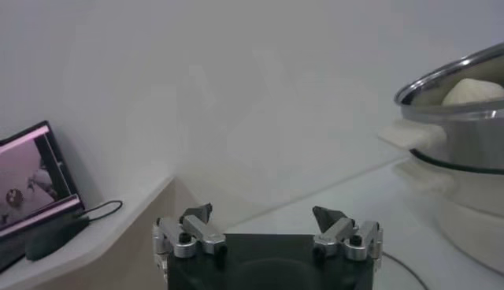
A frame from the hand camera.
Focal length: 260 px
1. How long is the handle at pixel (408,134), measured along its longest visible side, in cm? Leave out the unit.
7.3
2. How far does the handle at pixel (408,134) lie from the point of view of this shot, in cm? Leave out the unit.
30.3
